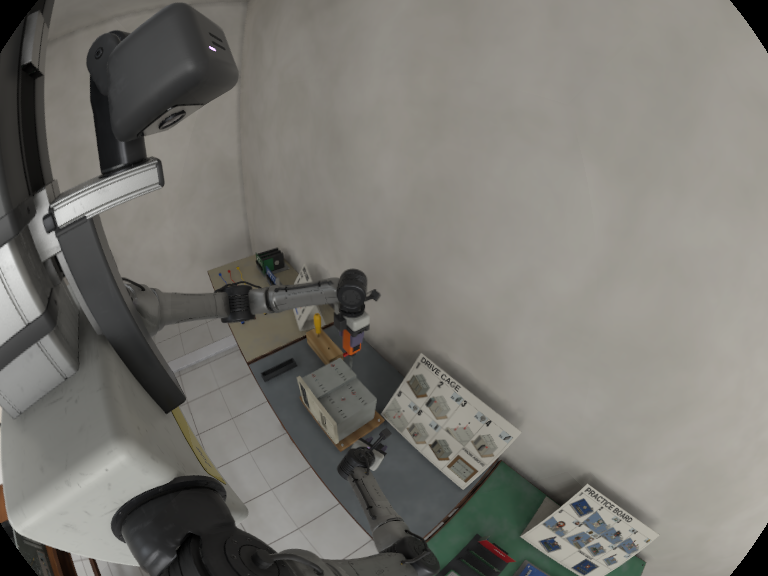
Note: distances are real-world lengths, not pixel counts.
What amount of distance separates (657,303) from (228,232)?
2871mm

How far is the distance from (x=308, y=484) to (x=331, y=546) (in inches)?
16.77

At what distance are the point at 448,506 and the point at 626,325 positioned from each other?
75.0 centimetres

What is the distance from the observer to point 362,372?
3.624 feet

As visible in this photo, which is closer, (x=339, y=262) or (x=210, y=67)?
(x=210, y=67)

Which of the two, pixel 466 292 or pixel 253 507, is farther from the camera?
pixel 253 507

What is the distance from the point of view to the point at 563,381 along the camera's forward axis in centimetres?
56.8

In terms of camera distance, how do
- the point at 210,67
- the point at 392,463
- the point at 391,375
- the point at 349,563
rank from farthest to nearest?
the point at 391,375
the point at 392,463
the point at 349,563
the point at 210,67

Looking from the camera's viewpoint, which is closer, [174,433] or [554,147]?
[174,433]

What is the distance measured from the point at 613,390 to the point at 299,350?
1169 mm

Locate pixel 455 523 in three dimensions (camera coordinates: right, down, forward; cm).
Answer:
(22.9, 75.5, 61.7)

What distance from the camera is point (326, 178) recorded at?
107.6 centimetres

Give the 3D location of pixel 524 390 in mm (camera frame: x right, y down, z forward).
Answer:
(407, 297, 675)

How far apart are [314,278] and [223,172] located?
147.2 cm

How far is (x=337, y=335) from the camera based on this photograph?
4.136 ft

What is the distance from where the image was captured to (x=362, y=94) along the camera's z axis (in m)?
0.75

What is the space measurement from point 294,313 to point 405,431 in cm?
81.1

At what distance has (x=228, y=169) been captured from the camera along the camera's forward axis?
1970 mm

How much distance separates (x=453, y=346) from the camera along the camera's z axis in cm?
84.7

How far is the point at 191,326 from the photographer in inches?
84.79

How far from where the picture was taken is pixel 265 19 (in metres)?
1.02

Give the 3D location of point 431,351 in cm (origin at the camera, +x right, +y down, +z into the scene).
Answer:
(16.9, 22.7, 94.0)

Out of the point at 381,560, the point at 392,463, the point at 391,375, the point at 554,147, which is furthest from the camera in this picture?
the point at 391,375
